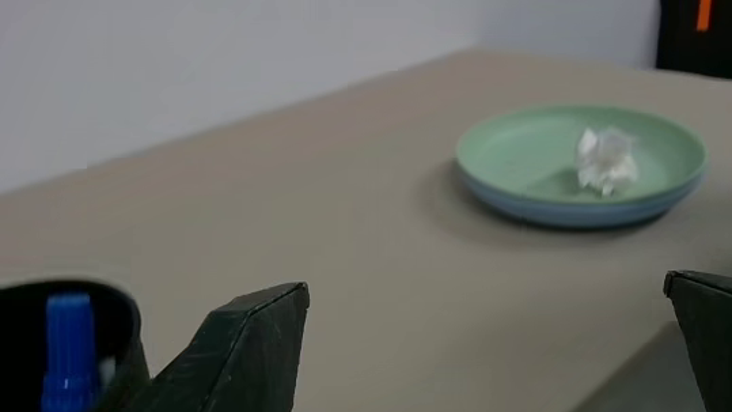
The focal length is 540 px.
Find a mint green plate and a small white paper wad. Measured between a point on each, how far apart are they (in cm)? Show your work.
Mint green plate: at (543, 159), depth ~ 43.1 cm
Small white paper wad: at (605, 159), depth ~ 40.0 cm
Gap in the image plane ~ 4.0 cm
Depth gap = 43.1 - 40.0 = 3.1 cm
Straight-line distance = sqrt(gap in the image plane**2 + depth gap**2) = sqrt(4.0**2 + 3.1**2) = 5.1 cm
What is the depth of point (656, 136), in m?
0.42
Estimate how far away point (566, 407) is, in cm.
22.4
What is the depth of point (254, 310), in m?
0.08
